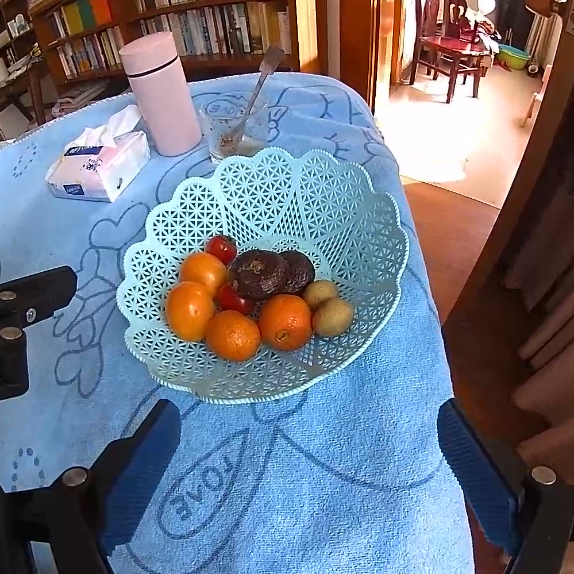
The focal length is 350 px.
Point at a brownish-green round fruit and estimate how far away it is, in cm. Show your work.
Location: (333, 316)
Edges: (323, 336), (341, 300)
Size in pixels = √((341 − 323)² + (336 − 300)²) = 40 px
Real size ≈ 2.6 cm
Depth = focal length × real size / size in pixels = 350 × 2.6 / 40 = 22.8 cm
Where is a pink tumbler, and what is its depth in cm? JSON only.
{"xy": [151, 62], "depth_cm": 27.9}
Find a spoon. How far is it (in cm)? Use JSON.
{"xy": [269, 65], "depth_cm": 31.1}
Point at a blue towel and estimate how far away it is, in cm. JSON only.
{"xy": [301, 539], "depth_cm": 18.2}
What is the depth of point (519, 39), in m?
2.599
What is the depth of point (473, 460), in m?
0.082
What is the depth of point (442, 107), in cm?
193.4
